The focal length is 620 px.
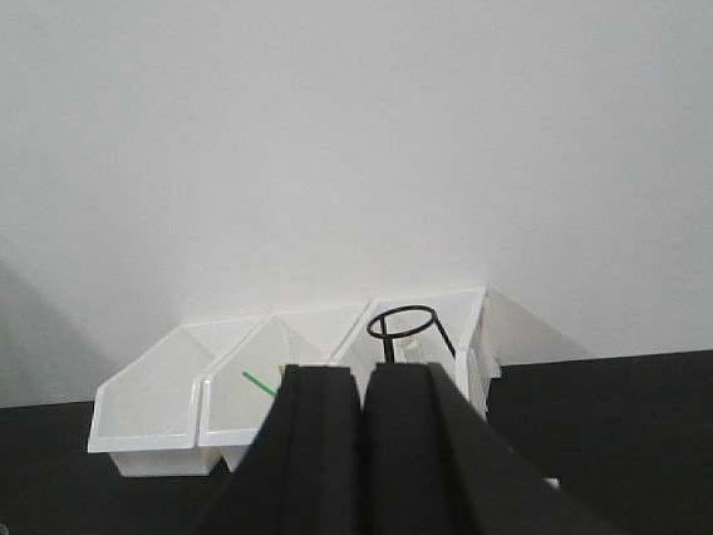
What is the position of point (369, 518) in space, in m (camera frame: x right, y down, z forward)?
(0.002, 0.031, 0.079)

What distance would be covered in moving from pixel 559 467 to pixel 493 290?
0.248 meters

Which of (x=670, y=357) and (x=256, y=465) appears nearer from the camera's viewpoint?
(x=256, y=465)

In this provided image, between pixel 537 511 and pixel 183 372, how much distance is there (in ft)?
2.964

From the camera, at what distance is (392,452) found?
9.5 cm

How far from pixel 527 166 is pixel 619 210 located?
11.5 cm

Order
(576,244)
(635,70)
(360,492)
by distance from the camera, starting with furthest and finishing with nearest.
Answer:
(576,244) → (635,70) → (360,492)

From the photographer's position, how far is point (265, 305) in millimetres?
909

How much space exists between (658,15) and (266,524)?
2.342ft

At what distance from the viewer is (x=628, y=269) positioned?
0.735 m

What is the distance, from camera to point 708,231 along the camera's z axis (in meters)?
0.695

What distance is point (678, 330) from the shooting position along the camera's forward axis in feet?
2.433

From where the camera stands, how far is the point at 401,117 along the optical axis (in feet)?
2.470

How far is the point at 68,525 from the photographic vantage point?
73.5 centimetres

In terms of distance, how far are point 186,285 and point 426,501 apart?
89.4 cm

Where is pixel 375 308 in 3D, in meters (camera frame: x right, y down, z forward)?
(0.027, 0.055, 0.824)

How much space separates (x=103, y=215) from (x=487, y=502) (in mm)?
955

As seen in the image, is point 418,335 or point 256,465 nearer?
point 256,465

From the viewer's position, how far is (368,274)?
84.0 centimetres

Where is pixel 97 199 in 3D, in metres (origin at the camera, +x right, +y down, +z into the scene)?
(-0.387, -0.102, 0.931)

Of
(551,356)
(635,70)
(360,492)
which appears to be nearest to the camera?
(360,492)

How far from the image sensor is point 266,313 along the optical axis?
91.2 cm

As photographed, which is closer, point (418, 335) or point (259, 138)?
point (418, 335)
